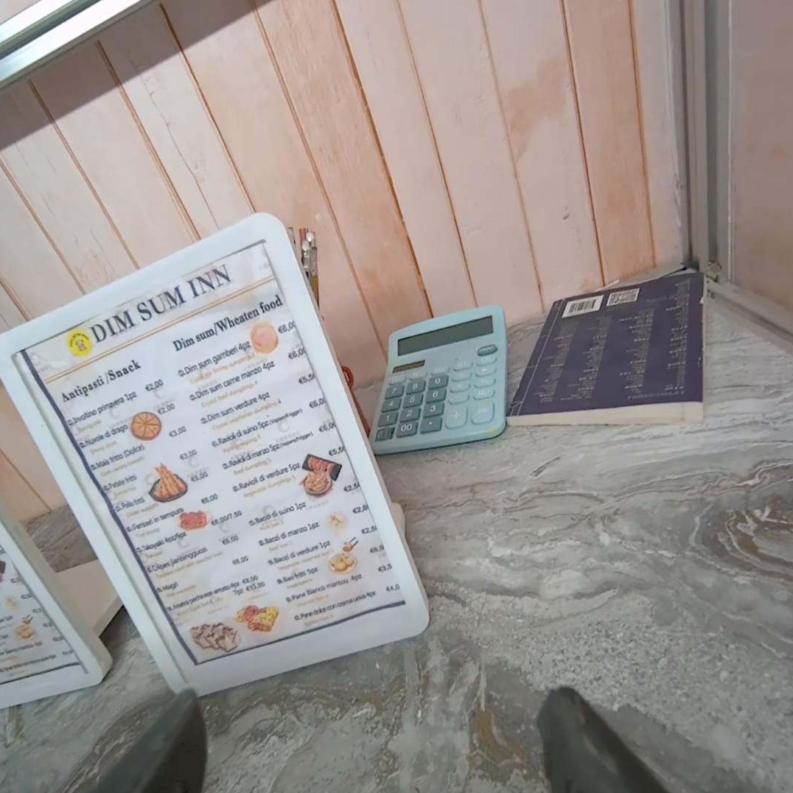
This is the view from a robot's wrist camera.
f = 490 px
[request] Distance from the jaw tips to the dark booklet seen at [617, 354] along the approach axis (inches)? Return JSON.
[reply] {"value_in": 12.6}
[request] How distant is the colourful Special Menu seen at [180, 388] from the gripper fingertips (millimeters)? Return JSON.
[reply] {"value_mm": 214}
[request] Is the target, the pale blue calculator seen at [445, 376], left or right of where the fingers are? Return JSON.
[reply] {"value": "right"}
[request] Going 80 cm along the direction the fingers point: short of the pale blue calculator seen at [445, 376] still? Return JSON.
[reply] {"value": false}
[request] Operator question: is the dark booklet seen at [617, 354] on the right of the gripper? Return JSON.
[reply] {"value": true}
